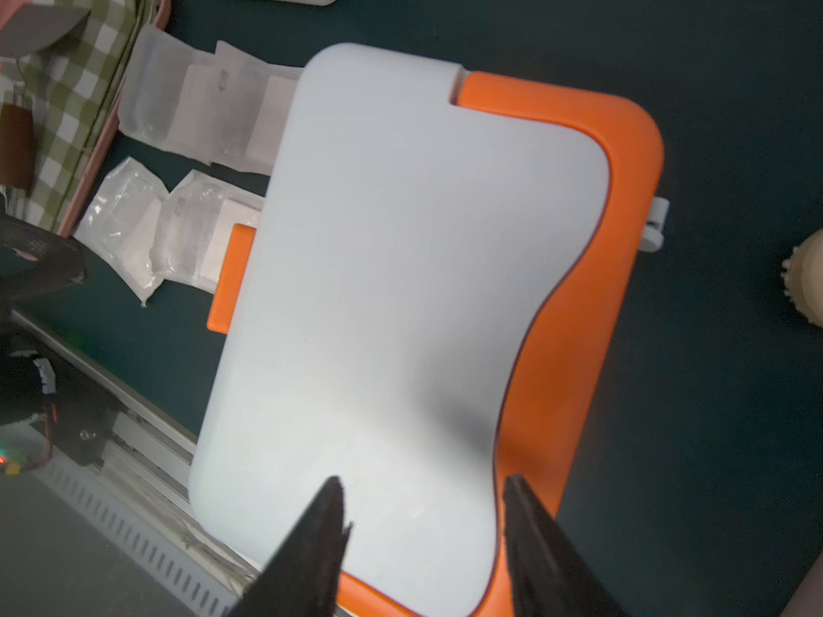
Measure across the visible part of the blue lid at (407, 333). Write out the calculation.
Physical size ≈ 14.9 cm
Opposite edges: (241, 285), (594, 388)
Size in pixels = sqrt((594 - 241)^2 + (388 - 285)^2) = 368 px
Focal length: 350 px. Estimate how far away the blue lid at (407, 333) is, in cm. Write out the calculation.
Depth = focal length * physical size / size in pixels = 350 * 14.9 / 368 = 14.2 cm
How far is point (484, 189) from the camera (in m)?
0.133
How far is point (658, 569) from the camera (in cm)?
25.1
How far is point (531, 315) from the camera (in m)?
0.126
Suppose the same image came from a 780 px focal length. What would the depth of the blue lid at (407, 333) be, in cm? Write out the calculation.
Depth = focal length * physical size / size in pixels = 780 * 14.9 / 368 = 31.6 cm
